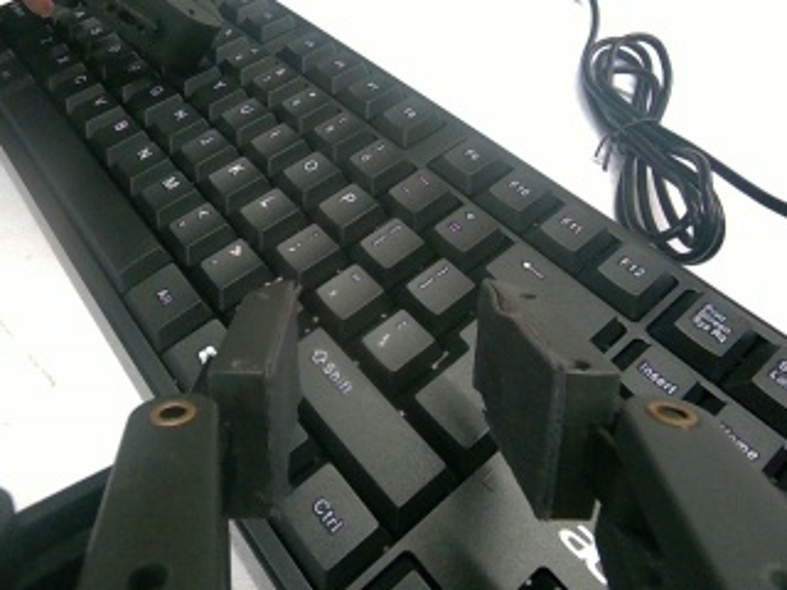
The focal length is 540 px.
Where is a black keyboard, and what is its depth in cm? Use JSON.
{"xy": [244, 173], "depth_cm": 16.7}
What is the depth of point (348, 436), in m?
0.119
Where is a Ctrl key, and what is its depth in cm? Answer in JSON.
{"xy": [325, 522], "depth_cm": 10.9}
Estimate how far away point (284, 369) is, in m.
0.082
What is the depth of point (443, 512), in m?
0.112
